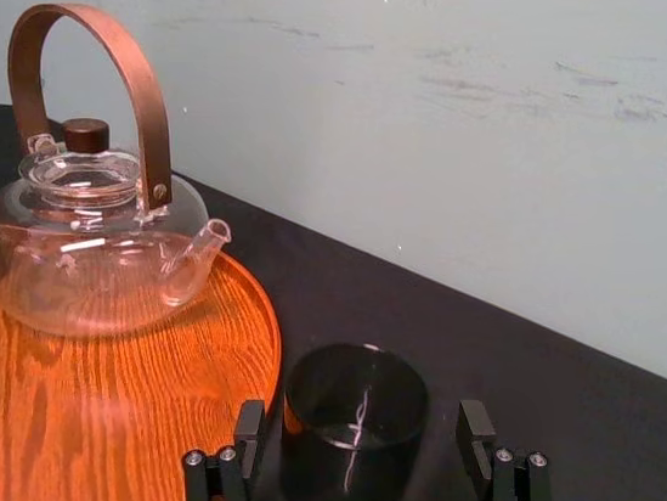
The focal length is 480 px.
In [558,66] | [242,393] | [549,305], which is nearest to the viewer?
[242,393]

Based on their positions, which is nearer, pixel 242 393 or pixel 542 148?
pixel 242 393

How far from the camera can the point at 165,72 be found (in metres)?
0.559

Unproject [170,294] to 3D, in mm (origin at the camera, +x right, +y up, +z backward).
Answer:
(-103, -28, -303)

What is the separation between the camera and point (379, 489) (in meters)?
0.203

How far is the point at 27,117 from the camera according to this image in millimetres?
327

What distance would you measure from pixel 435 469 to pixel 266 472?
0.089 meters

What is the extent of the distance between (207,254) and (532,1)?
271 mm

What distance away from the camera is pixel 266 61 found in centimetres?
46.9

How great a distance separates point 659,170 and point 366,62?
235 millimetres

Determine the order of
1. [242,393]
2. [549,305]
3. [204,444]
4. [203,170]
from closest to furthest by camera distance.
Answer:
1. [204,444]
2. [242,393]
3. [549,305]
4. [203,170]

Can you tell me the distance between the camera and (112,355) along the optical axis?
297mm

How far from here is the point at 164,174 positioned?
0.940 feet

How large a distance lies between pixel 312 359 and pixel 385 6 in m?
0.292

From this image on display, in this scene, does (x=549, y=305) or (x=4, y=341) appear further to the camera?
(x=549, y=305)

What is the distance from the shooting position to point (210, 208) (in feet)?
1.683

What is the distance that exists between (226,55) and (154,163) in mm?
265

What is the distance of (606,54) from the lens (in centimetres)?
30.6

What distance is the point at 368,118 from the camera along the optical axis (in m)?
0.423

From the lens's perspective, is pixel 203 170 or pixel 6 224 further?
pixel 203 170

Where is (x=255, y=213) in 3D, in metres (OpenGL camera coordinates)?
(-0.082, 0.039, -0.511)

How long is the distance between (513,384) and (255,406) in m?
0.208

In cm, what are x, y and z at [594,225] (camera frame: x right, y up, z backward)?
(18.9, 1.8, -34.0)
